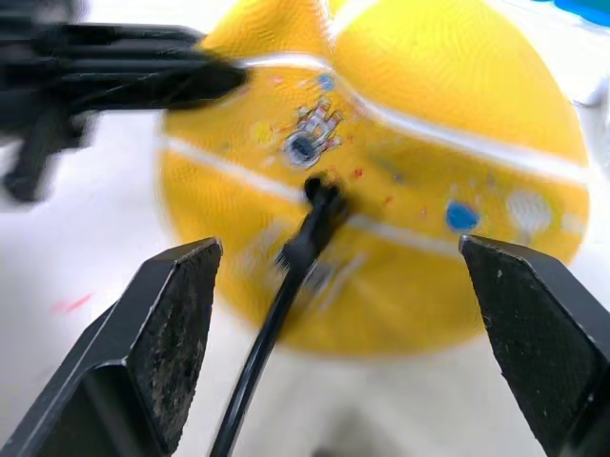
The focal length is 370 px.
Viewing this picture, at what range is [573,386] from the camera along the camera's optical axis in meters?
0.061

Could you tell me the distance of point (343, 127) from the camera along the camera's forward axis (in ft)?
0.516

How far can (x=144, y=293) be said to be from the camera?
0.066 m

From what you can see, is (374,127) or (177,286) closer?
(177,286)

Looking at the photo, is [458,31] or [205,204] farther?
[205,204]

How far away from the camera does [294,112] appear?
16.6cm

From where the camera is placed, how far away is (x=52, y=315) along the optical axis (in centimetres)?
22.0

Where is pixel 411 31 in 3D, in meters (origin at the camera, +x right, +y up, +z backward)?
(0.033, 0.062, -0.119)

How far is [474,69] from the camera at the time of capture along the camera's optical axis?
11.4 cm

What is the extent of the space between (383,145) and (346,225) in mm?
37

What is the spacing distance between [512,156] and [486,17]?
0.044 metres

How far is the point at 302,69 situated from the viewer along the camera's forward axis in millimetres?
156

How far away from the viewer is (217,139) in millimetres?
171

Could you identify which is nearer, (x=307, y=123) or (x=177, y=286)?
(x=177, y=286)

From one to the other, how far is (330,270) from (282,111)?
0.241 ft

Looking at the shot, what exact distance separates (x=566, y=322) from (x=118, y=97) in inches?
6.39

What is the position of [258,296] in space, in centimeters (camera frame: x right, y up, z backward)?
(-2.0, -2.9, -15.4)
